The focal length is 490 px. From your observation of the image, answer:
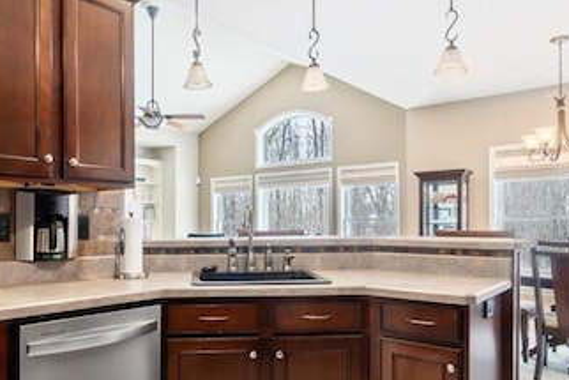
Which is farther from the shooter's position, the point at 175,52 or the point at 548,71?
the point at 175,52

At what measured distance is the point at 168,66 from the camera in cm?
717

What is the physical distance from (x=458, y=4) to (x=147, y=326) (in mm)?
3335

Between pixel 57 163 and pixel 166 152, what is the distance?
6.90m

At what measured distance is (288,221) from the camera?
8.29 meters

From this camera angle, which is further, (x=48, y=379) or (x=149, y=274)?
(x=149, y=274)

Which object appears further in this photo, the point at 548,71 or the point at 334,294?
the point at 548,71

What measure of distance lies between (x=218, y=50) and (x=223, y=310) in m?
5.62

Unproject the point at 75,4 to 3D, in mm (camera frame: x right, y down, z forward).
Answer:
(-922, -801, 2154)

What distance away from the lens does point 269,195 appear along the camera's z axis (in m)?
8.41

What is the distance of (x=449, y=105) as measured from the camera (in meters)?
6.65

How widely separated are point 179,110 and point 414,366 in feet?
23.4

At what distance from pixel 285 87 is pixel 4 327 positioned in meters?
7.20

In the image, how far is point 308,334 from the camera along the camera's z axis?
7.02ft

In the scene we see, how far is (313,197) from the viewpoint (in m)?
8.05

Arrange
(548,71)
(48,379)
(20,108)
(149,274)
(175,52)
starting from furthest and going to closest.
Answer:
(175,52) > (548,71) > (149,274) > (20,108) > (48,379)

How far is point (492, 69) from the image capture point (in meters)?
5.45

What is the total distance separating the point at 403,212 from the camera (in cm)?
704

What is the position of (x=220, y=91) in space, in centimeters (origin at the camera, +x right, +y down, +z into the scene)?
(-110, -159, 818)

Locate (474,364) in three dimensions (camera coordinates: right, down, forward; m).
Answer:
(0.76, 0.71, 2.02)

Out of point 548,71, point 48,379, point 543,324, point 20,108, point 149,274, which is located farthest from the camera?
point 548,71

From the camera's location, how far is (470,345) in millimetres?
1981

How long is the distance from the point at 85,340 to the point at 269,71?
7040 millimetres
